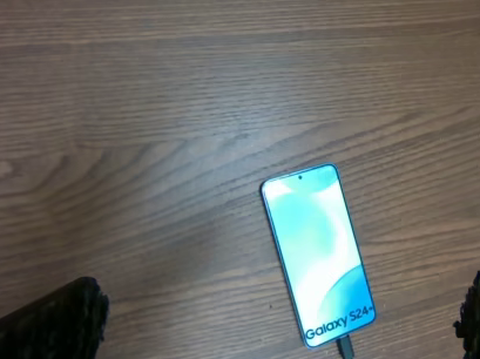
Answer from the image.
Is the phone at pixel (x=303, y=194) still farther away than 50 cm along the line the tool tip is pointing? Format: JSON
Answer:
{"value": false}
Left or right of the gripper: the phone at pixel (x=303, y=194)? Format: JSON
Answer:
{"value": "right"}
